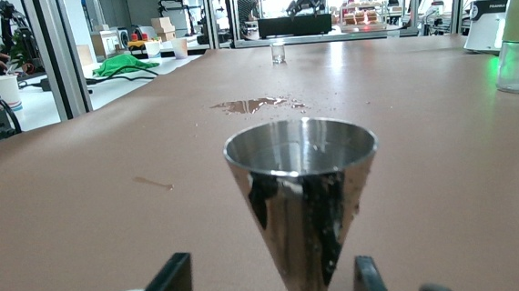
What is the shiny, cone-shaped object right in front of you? It is a polished metal jigger, a small cup used for measuring drinks.
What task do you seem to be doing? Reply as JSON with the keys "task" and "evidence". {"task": "handling a metal measuring cup, likely to measure or pour liquid", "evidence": "the metal cup is positioned between the gripper fingers, and there is spilled liquid on the table"}
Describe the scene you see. A shiny metal cone-shaped cup is close to the camera, above a long brown table with a puddle of spilled liquid and a small clear glass farther back. To the left is a white surface cluttered with a green cloth, cables and other items. Metal frame posts and a busy workspace are visible in the background.
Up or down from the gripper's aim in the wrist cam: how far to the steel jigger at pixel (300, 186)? 5.8 centimeters up
